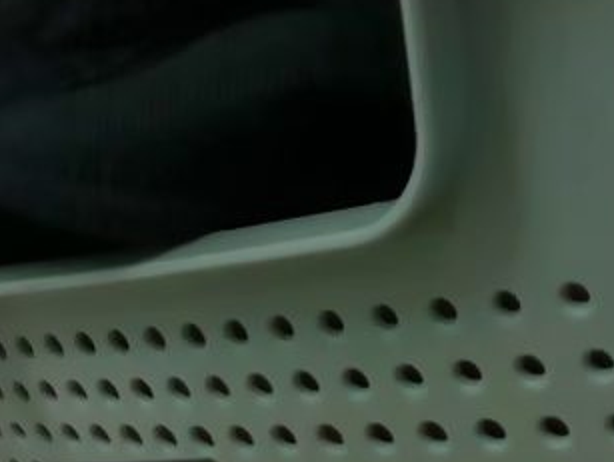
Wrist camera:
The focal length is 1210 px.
(1) depth of point (411,413)
No need to be exact. Write numbers in words.
Solution: One hundred eighty-one millimetres
(2) What's the camera's distance to point (13,33)? No need to be exact. Write numbers in words.
Solution: Two hundred fifty-one millimetres
(3) Estimate depth: point (327,35). No need to be exact. Write numbers in words.
Solution: One hundred ninety-one millimetres
(4) Between point (53,41) and point (219,233), which is nearer the lens?
Solution: Point (219,233)
